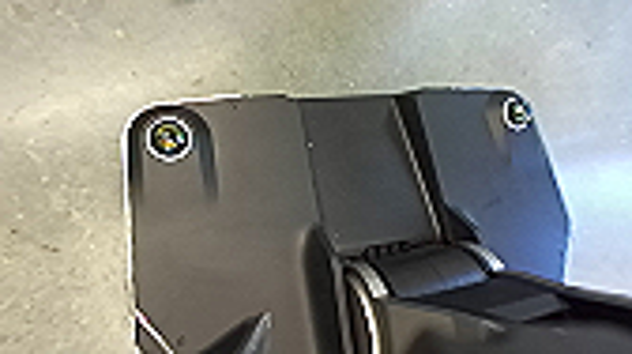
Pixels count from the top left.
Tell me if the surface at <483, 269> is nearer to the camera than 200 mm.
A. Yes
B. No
B. No
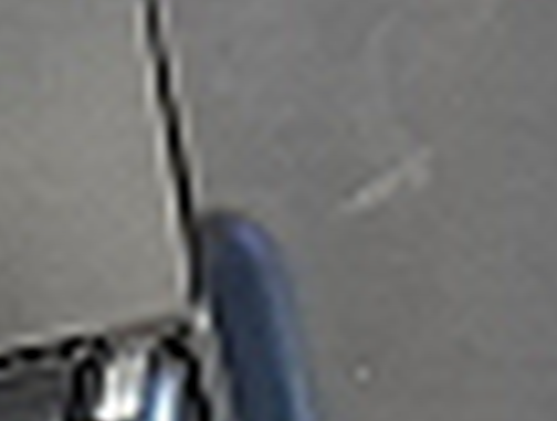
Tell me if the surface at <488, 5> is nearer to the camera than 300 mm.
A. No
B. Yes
A. No
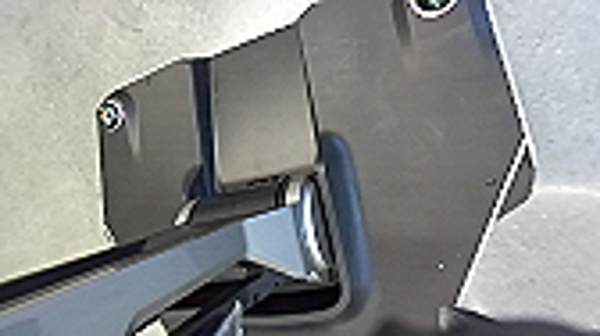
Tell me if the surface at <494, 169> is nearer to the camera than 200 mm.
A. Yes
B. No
B. No
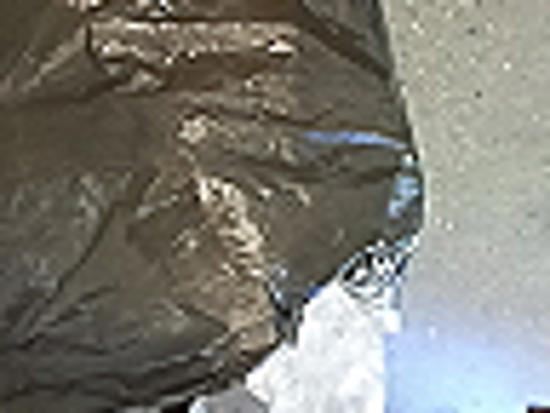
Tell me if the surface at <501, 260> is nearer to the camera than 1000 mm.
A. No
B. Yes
B. Yes
